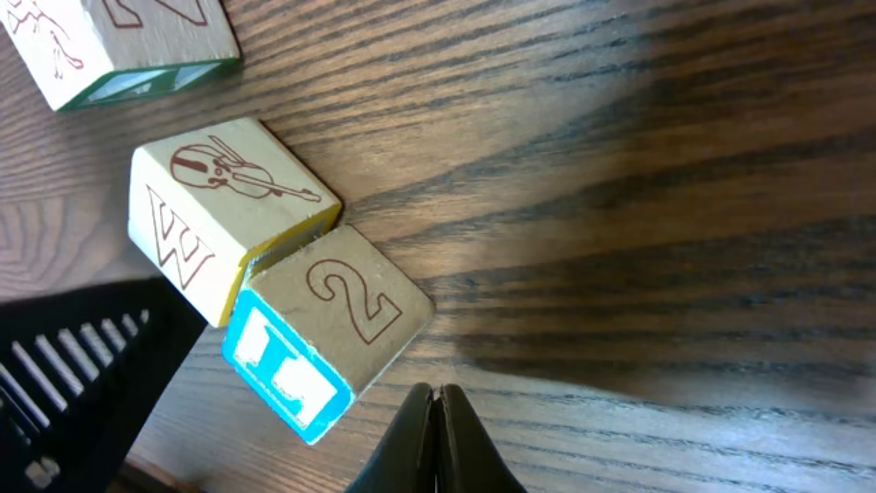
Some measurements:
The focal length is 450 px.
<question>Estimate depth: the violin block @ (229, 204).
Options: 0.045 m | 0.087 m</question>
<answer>0.087 m</answer>
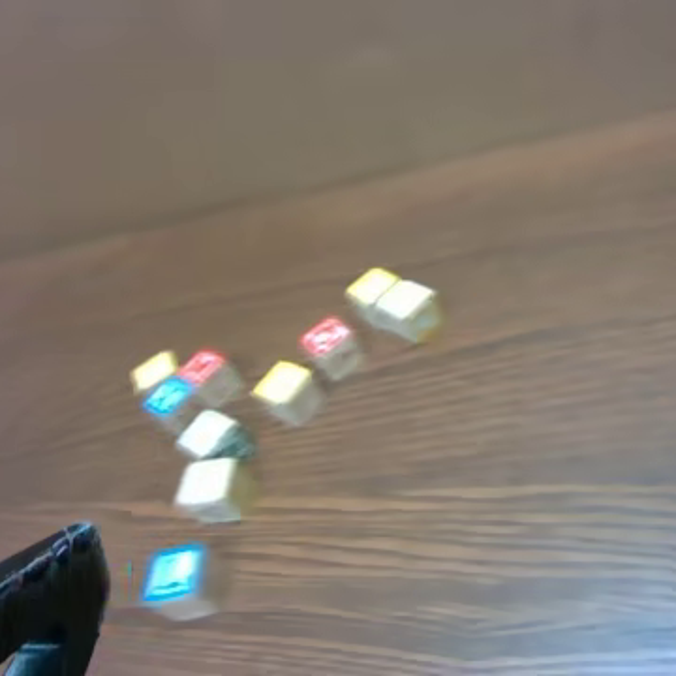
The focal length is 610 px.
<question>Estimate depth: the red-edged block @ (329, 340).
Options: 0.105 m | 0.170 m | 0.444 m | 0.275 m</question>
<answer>0.444 m</answer>
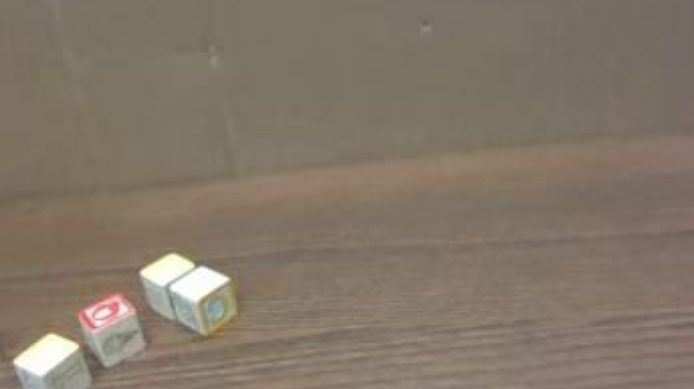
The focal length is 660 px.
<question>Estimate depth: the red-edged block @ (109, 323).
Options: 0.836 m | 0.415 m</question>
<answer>0.415 m</answer>
